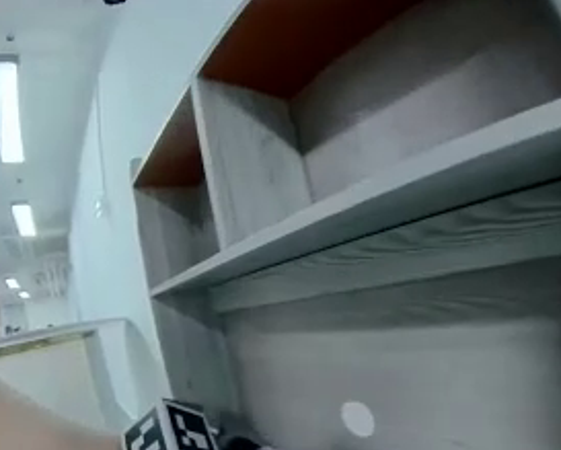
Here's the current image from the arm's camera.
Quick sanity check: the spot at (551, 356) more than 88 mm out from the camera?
yes
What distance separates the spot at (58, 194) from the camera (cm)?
Roughly 350.4 cm.
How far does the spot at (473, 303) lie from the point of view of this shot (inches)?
9.3 in or so.
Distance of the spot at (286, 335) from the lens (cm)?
Its depth is about 42.6 cm.
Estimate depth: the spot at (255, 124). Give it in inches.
14.8 in, roughly.
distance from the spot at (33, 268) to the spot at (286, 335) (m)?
Around 5.110 m, point to point.
